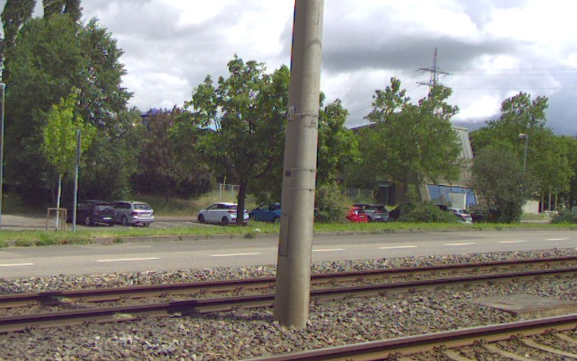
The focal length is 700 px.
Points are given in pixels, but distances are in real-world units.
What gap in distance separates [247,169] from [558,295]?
2397 cm

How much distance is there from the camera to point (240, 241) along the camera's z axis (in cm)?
1932

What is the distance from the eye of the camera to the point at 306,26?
750 cm

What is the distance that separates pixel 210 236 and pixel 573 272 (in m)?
10.6

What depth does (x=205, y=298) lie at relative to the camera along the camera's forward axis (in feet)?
26.9

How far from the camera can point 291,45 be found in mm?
7508

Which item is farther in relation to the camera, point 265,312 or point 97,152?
point 97,152

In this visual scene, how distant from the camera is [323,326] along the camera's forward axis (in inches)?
291

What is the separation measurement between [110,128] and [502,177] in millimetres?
24287

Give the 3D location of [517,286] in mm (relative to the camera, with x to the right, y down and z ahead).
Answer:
(3284, 1517, 11296)

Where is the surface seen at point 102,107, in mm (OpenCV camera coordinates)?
(-12590, -4782, 46358)

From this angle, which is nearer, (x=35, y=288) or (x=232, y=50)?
(x=35, y=288)

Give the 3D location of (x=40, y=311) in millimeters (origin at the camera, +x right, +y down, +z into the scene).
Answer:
(-2463, 1268, 6700)

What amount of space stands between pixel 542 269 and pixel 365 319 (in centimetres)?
650

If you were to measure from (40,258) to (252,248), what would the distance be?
565cm

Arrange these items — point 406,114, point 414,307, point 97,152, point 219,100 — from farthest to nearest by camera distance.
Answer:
1. point 406,114
2. point 97,152
3. point 219,100
4. point 414,307

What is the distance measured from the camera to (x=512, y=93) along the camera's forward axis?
237 ft

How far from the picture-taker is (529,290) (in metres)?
11.0

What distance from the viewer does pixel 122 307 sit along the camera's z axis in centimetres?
738

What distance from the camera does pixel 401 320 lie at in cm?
814

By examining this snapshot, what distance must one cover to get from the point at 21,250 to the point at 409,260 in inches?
328

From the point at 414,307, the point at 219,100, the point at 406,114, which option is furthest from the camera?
the point at 406,114
